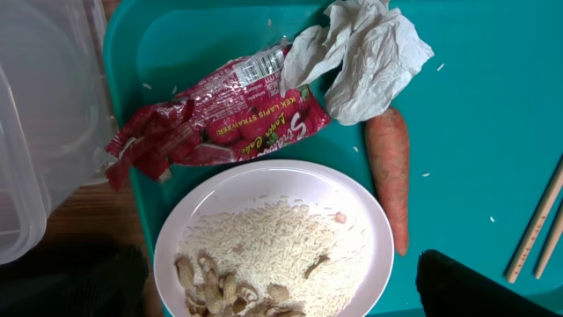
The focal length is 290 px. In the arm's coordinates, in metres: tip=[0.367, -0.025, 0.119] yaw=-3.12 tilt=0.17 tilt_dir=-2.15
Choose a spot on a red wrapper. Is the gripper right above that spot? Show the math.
Red wrapper: at (227, 121)
Going straight down, the gripper lands at: (266, 164)
Offset right in the picture ≈ -0.024 m
Offset up in the picture ≈ 0.028 m
Picture right, in the arm's axes = (cos(yaw), sin(yaw)) = (cos(-3.12), sin(-3.12)) = (-1.000, -0.022)
Picture up, in the arm's axes = (-sin(yaw), cos(yaw)) = (0.022, -1.000)
Move = offset right * picture right + offset up * picture up = -0.024 * (-1.000, -0.022) + 0.028 * (0.022, -1.000) = (0.025, -0.027) m
Goal = tip + move = (0.367, -0.025) + (0.025, -0.027) = (0.392, -0.052) m
Distance to move = sqrt(0.025^2 + (-0.027)^2) = 0.037 m
Lined up (within 0.02 m)? 0.037 >= 0.02, so no
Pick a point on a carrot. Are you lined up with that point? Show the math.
Carrot: at (385, 127)
Going straight down, the gripper lands at: (266, 164)
Offset right in the picture ≈ 0.080 m
Offset up in the picture ≈ 0.024 m
Picture right, in the arm's axes = (cos(yaw), sin(yaw)) = (cos(-3.12), sin(-3.12)) = (-1.000, -0.022)
Picture up, in the arm's axes = (-sin(yaw), cos(yaw)) = (0.022, -1.000)
Move = offset right * picture right + offset up * picture up = 0.080 * (-1.000, -0.022) + 0.024 * (0.022, -1.000) = (-0.079, -0.026) m
Goal = tip + move = (0.367, -0.025) + (-0.079, -0.026) = (0.288, -0.051) m
Distance to move = sqrt((-0.079)^2 + (-0.026)^2) = 0.083 m
Lined up (within 0.02 m)? 0.083 >= 0.02, so no
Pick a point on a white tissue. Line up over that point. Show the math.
White tissue: at (370, 39)
Going straight down, the gripper lands at: (266, 164)
Offset right in the picture ≈ 0.050 m
Offset up in the picture ≈ 0.075 m
Picture right, in the arm's axes = (cos(yaw), sin(yaw)) = (cos(-3.12), sin(-3.12)) = (-1.000, -0.022)
Picture up, in the arm's axes = (-sin(yaw), cos(yaw)) = (0.022, -1.000)
Move = offset right * picture right + offset up * picture up = 0.050 * (-1.000, -0.022) + 0.075 * (0.022, -1.000) = (-0.048, -0.076) m
Goal = tip + move = (0.367, -0.025) + (-0.048, -0.076) = (0.319, -0.101) m
Distance to move = sqrt((-0.048)^2 + (-0.076)^2) = 0.090 m
Already lined up (within 0.02 m)? 0.090 >= 0.02, so no
